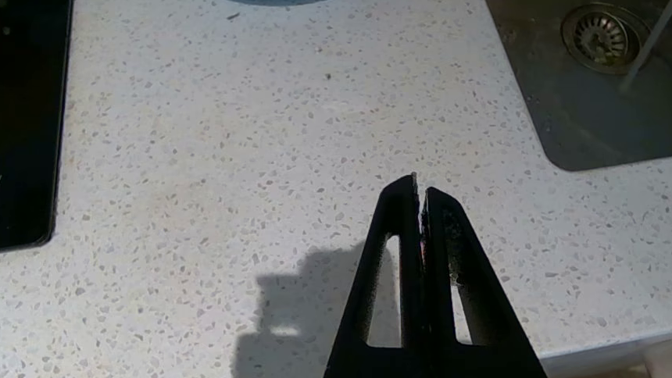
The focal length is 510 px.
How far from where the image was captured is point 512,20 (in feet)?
2.052

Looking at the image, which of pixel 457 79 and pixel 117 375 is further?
pixel 457 79

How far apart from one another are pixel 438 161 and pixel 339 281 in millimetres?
92

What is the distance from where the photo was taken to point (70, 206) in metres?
0.283

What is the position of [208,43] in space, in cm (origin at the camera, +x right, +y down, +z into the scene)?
(-8.1, -9.3, 33.5)

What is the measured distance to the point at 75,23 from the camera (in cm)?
34.2

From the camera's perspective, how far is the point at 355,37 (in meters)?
0.338

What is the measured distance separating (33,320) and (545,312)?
25.7 centimetres

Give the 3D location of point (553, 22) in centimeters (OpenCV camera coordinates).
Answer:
(26.9, -20.6, 62.2)

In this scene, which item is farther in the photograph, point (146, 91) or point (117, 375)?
point (146, 91)

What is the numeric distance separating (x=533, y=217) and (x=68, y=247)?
250 millimetres

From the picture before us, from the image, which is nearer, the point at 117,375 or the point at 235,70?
the point at 117,375

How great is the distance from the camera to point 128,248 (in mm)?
271

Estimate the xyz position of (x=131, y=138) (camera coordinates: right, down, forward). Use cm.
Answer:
(-11.7, -2.9, 30.2)

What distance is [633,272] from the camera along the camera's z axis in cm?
26.1

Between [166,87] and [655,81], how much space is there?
53.9 cm

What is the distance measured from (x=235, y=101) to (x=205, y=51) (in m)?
0.045

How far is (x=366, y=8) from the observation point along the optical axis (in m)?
0.350

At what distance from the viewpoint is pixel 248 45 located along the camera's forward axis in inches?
13.16

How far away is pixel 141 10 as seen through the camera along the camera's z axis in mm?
348

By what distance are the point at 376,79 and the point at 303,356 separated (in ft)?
0.571
